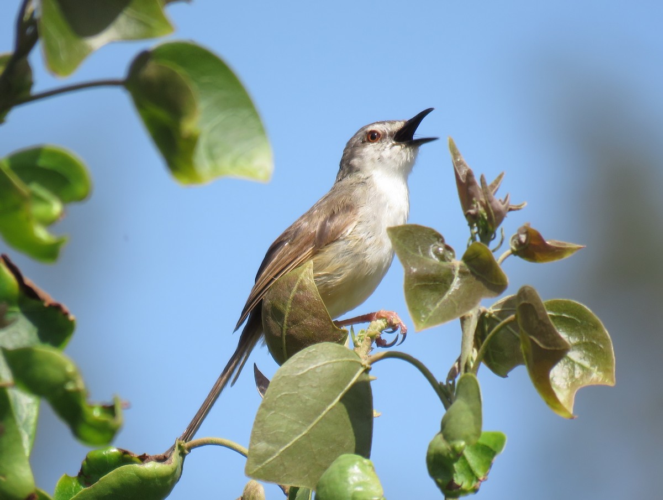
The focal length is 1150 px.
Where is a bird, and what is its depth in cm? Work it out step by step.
Pixel: (335, 235)
Edge pixels: (184, 439), (431, 108)
Apparent size = √((431 - 184)² + (439 - 108)²) = 413 px
True size ≈ 11.7 cm
Depth = focal length · true size / apparent size = 1150 · 11.7 / 413 = 32.6 cm
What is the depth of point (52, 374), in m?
0.145
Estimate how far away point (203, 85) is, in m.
0.150
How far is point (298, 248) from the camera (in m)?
0.325
